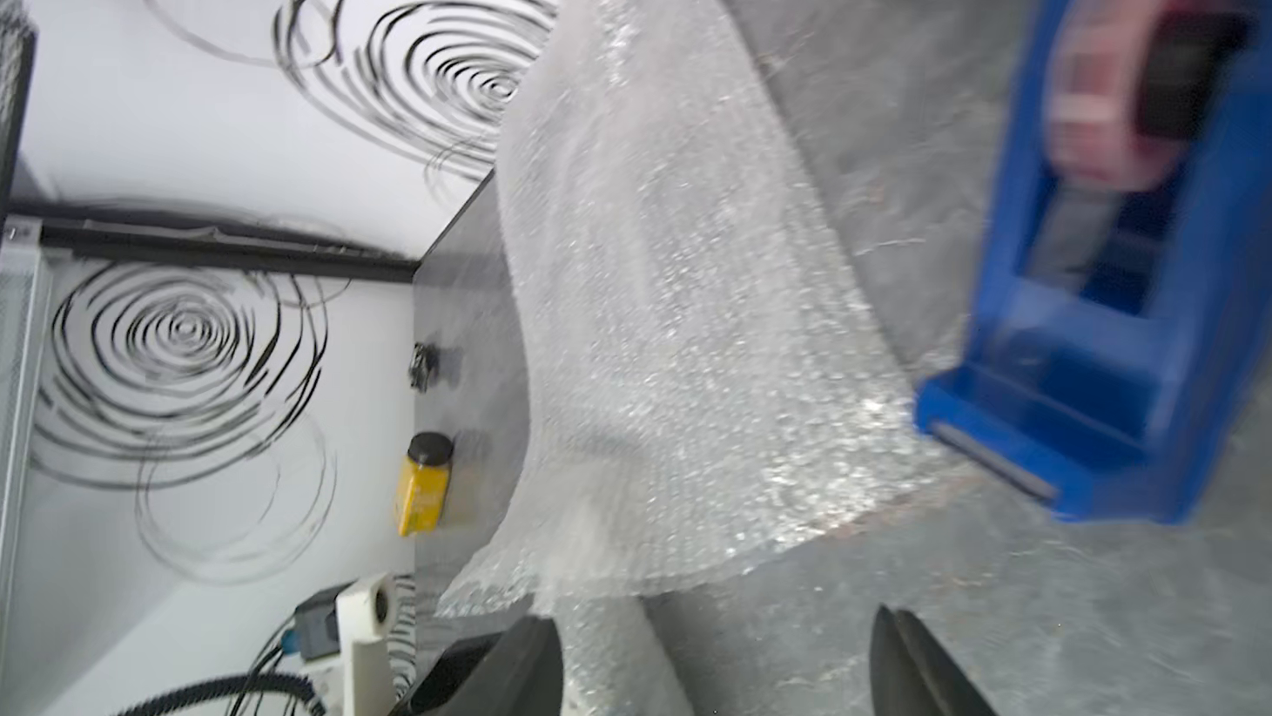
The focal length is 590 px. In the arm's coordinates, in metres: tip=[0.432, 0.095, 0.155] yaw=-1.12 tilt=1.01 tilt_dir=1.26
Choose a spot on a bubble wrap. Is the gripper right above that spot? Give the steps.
Bubble wrap: at (722, 431)
Going straight down, the gripper lands at: (1060, 532)
Gap right in the picture: about -0.163 m
Gap up in the picture: about 0.024 m
Picture right, in the arm's axes = (cos(yaw), sin(yaw)) = (cos(-1.12), sin(-1.12)) = (0.436, -0.900)
Picture up, in the arm's axes = (-sin(yaw), cos(yaw)) = (0.900, 0.436)
Move = gap right * picture right + gap up * picture up = -0.163 * (0.436, -0.900) + 0.024 * (0.900, 0.436) = (-0.049, 0.157) m
New position = tip + move = (0.432, 0.095) + (-0.049, 0.157) = (0.383, 0.252) m
Length of the move = sqrt((-0.049)^2 + 0.157^2) = 0.164 m
Lined up (within 0.02 m)? 0.164 >= 0.02, so no
